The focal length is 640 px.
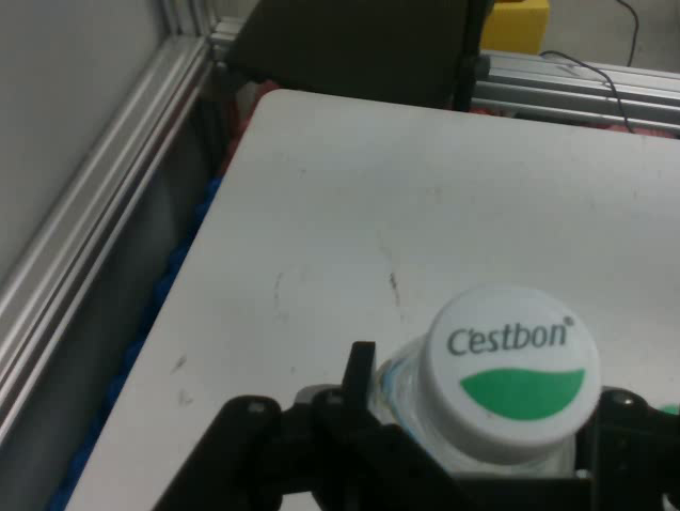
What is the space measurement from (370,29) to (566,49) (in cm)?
143.8

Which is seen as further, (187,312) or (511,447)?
(187,312)

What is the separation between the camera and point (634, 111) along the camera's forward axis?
0.823 m

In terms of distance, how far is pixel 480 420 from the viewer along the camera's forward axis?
0.402 feet

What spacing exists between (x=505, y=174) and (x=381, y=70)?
0.764 ft

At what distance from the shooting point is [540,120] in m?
0.859

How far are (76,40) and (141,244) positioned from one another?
0.248 m

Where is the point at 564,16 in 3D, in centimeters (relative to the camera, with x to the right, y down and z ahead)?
(76.1, -81.2, 221.2)

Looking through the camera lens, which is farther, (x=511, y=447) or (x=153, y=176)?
(x=153, y=176)

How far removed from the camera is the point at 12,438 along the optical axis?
58.7cm

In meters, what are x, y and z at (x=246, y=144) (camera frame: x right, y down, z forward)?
(-0.111, -0.131, 0.763)

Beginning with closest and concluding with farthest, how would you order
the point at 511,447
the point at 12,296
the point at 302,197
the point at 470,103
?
the point at 511,447 < the point at 12,296 < the point at 302,197 < the point at 470,103

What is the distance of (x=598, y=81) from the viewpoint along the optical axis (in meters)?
0.836

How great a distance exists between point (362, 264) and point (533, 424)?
530 mm

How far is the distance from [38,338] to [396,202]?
0.375 m

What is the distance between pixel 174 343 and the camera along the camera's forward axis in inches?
23.83

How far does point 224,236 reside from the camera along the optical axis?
679mm

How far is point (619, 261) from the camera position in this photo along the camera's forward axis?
0.644 metres

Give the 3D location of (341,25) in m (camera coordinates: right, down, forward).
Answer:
(0.002, -0.320, 0.901)

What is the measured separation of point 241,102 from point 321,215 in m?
0.384

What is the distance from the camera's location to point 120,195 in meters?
0.703

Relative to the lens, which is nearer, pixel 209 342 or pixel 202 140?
pixel 209 342

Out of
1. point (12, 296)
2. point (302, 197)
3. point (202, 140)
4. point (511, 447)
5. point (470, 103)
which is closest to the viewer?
point (511, 447)
